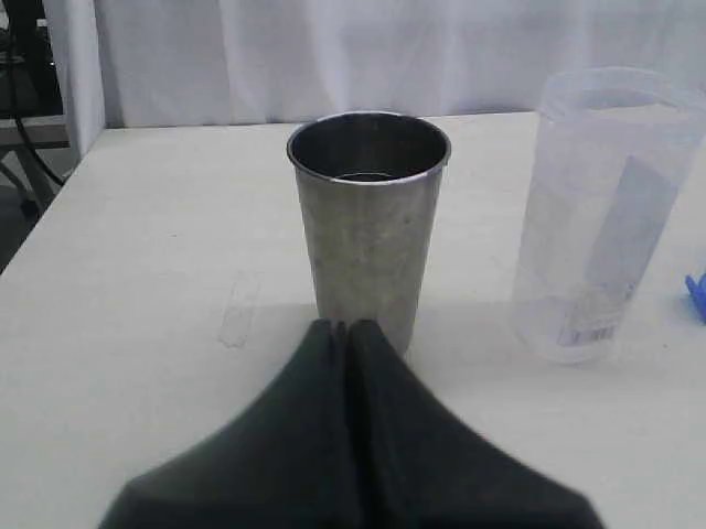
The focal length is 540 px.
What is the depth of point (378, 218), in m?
0.27
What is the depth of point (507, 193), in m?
0.53
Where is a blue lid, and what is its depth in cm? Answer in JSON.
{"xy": [697, 295], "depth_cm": 39.6}
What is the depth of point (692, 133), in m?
0.25
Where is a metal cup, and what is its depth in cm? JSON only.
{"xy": [370, 220], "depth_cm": 27.3}
